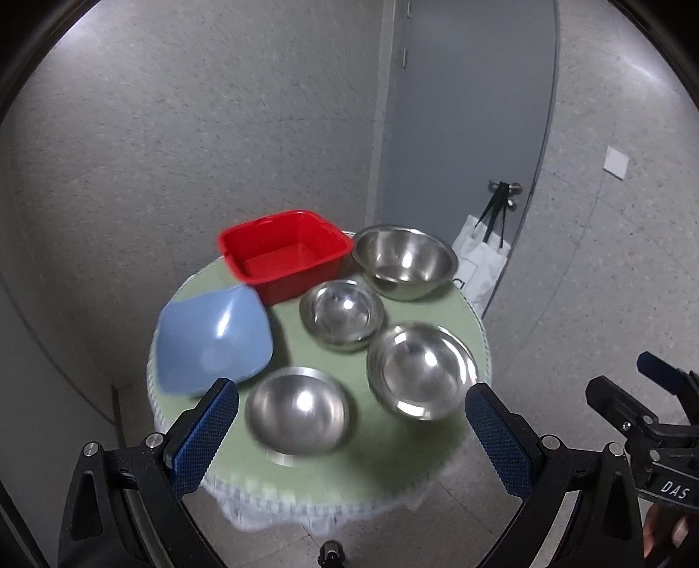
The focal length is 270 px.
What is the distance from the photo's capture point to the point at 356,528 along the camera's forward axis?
85.3 centimetres

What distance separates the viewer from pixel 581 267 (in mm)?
646

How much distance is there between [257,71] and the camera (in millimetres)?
730

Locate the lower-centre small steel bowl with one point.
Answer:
[297, 410]

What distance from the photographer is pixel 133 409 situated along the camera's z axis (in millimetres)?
1093

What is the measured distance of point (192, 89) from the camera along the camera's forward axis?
2.090 feet
